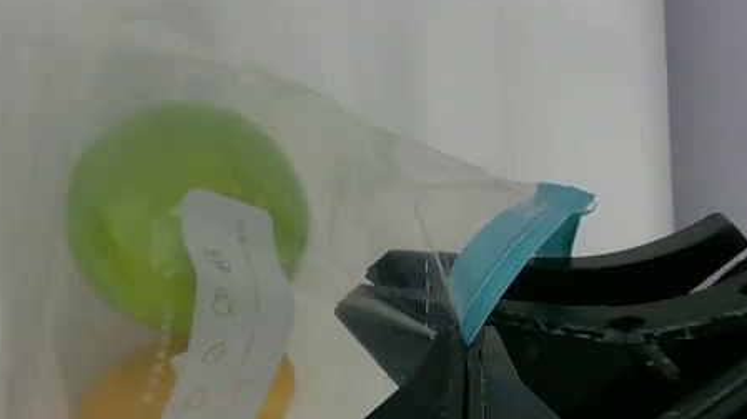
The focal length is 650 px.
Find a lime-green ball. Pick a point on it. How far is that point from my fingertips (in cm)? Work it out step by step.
Where the fingertips would meet: at (466, 344), depth ≈ 14.9 cm
Lime-green ball: at (178, 147), depth ≈ 29.2 cm
Forward = object depth - fingertip depth = 29.2 - 14.9 = 14.3 cm
Right of the fingertips ≈ -12.9 cm
Down from the fingertips ≈ -7.0 cm
Total distance = √(forward² + right² + down²) = √(14.3² + (-12.9)² + (-7.0)²) = 20.5 cm
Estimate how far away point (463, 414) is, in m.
0.095
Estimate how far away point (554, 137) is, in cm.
52.2
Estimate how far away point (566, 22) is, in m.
0.533
